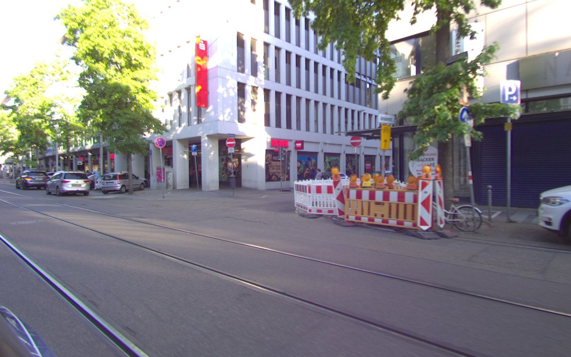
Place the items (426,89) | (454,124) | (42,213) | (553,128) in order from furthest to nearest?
(42,213)
(553,128)
(426,89)
(454,124)

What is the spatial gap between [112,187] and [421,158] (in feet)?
67.8

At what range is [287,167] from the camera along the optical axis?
2383cm

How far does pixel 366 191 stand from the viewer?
869 cm

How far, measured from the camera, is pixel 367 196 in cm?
865

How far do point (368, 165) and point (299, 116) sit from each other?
12.8 m

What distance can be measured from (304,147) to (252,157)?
5655mm

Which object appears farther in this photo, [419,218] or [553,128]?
[553,128]

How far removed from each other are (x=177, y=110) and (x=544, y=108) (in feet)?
74.9

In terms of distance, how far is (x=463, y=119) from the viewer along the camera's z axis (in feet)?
26.8

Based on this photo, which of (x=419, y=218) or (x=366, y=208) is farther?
(x=366, y=208)

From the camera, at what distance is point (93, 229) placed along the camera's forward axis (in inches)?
328

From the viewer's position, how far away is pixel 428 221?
24.3ft

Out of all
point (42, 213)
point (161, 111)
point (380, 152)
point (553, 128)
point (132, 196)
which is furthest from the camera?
point (380, 152)

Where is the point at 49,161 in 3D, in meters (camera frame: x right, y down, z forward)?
(-38.88, -2.76, 54.04)

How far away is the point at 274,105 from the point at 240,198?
9.63 m

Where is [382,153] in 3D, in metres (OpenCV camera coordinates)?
(11.60, -2.91, 39.06)

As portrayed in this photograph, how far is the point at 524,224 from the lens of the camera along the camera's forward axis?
26.8 feet

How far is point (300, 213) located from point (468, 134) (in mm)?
5980

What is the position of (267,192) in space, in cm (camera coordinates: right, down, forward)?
(-125, 96, 2304)

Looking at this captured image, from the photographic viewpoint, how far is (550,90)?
10.1m

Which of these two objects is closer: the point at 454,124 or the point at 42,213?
the point at 454,124

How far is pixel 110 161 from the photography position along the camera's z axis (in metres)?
36.6
